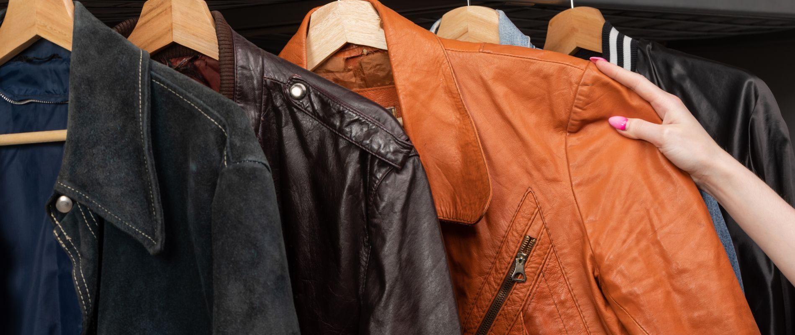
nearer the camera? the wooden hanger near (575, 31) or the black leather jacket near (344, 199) The black leather jacket, I think.
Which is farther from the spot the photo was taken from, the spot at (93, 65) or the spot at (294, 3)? The spot at (294, 3) is farther.
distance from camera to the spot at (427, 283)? Approximately 56.1cm.
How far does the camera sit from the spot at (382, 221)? Looks like 56.9cm.
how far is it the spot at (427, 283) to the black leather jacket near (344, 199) 10.2cm
